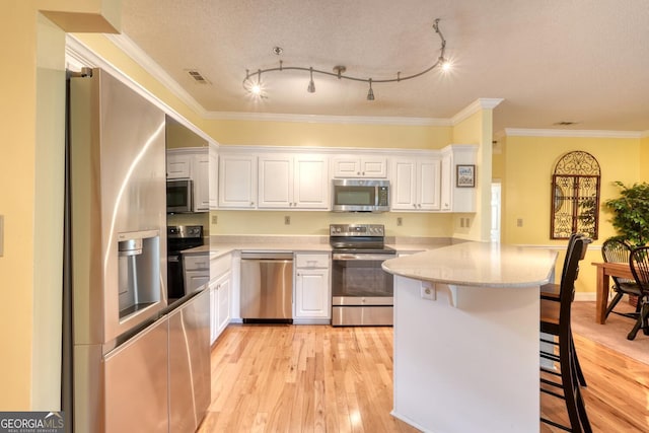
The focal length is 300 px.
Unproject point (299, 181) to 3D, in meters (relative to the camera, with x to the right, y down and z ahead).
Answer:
(-0.31, -0.45, 3.75)

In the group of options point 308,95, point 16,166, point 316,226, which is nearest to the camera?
point 16,166

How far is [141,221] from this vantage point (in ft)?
3.76

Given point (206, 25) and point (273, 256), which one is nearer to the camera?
point (206, 25)

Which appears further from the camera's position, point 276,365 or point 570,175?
point 570,175

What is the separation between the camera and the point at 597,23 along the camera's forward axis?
2.02 meters

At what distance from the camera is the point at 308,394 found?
2127mm

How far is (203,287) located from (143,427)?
2.46ft

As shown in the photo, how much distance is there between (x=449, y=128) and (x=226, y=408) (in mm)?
4035

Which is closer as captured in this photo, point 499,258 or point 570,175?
point 499,258

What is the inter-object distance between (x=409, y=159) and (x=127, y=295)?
3.38m

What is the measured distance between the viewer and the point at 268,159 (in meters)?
3.71

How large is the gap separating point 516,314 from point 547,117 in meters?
3.56

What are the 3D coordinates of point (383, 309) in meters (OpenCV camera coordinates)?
(0.68, 1.07, 3.41)

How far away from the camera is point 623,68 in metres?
2.62

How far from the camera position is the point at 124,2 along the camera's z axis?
1.82 metres

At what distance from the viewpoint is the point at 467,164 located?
11.6 feet

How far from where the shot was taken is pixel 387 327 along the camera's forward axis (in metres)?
3.43

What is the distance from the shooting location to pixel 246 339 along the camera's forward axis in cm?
307

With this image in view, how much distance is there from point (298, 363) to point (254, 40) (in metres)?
2.63

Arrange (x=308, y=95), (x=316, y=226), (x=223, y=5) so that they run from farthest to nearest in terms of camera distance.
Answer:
(x=316, y=226) → (x=308, y=95) → (x=223, y=5)

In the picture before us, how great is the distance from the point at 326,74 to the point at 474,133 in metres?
1.98

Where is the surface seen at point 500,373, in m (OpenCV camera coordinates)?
(0.90, 0.81, 1.52)
